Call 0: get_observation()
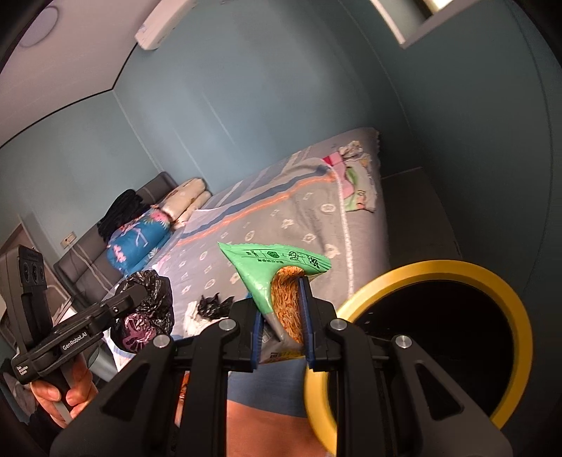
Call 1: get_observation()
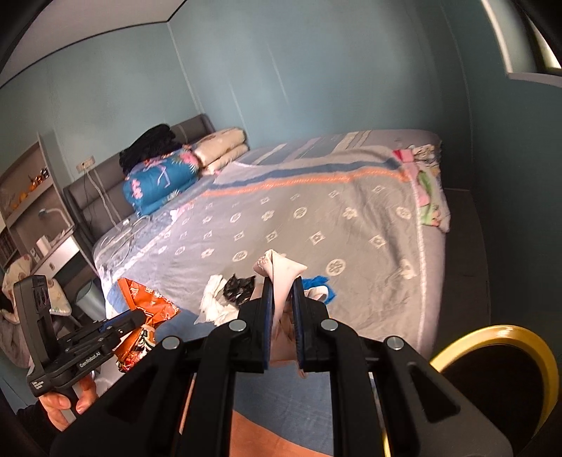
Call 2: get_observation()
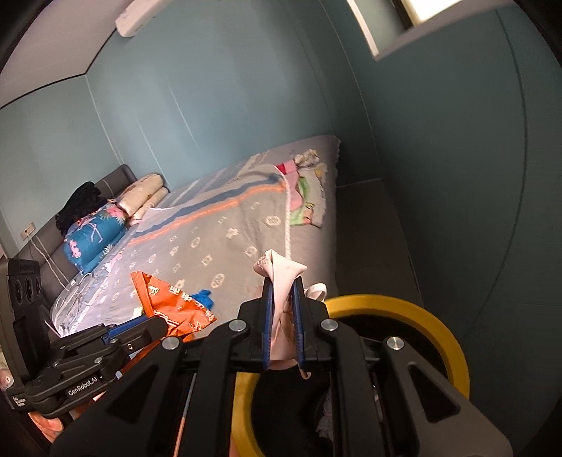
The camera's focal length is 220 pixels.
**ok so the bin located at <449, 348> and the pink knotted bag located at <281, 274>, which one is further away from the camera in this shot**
bin

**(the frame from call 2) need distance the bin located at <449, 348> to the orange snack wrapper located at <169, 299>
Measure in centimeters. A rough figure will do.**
29

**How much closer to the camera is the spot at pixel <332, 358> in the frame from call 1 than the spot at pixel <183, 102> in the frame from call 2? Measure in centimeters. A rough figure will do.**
148

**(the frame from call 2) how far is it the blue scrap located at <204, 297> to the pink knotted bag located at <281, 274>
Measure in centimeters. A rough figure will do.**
40

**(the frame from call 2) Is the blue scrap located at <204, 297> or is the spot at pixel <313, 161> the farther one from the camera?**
spot at pixel <313, 161>

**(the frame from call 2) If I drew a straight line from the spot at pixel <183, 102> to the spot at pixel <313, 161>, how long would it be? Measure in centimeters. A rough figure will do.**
145

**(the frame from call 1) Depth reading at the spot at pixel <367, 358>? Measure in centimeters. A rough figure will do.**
7

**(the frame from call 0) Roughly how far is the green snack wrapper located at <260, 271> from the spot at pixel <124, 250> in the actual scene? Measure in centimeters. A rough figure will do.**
173

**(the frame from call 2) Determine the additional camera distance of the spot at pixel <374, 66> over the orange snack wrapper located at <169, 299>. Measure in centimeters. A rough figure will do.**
45

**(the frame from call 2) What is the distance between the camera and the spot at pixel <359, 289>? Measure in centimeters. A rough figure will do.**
89

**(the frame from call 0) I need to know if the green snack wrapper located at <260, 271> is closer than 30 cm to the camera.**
Yes.

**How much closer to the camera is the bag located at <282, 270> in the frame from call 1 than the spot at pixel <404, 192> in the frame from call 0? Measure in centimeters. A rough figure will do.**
119

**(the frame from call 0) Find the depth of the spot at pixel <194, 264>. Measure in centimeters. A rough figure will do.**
89

